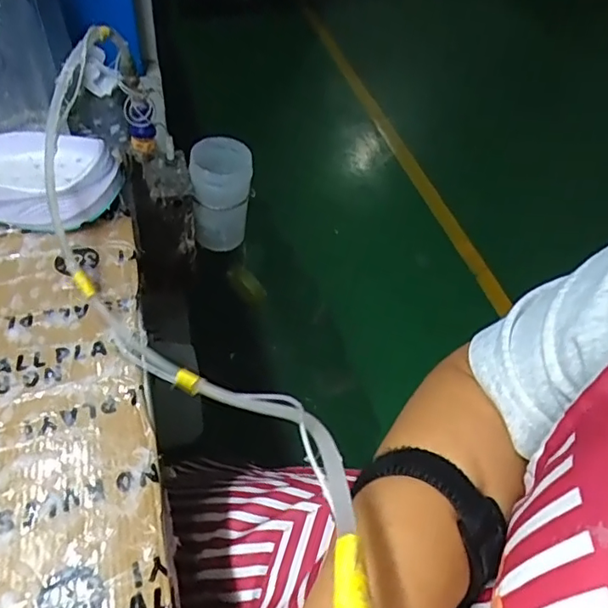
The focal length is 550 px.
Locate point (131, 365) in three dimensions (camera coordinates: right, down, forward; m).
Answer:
(-0.121, 0.043, 0.388)

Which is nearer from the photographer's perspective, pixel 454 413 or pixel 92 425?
pixel 454 413

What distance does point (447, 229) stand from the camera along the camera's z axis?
1981mm

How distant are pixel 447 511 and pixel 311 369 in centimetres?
120.2

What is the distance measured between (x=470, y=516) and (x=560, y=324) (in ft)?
0.303

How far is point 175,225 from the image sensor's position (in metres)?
0.663

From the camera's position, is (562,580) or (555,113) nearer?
(562,580)

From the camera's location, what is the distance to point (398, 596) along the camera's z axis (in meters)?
0.184

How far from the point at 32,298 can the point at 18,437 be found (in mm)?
123

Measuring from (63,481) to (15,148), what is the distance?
0.322 metres

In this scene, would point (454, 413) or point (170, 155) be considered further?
point (170, 155)

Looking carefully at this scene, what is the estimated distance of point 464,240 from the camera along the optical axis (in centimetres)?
196.5

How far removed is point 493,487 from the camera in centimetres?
25.3

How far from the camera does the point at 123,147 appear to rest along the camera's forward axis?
575mm

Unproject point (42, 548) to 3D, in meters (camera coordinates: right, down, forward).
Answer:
(-0.146, 0.136, 0.308)

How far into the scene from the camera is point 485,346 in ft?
0.987

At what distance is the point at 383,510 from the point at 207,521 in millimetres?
314

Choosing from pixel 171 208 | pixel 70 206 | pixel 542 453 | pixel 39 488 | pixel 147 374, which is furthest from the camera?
pixel 171 208

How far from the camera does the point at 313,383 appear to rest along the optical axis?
4.710 ft

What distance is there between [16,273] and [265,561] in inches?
11.88

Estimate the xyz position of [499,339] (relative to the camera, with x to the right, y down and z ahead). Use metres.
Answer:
(0.102, 0.018, 0.288)

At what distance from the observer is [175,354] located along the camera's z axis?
3.450 ft

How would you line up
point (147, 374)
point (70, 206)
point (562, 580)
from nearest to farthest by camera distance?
point (562, 580)
point (147, 374)
point (70, 206)
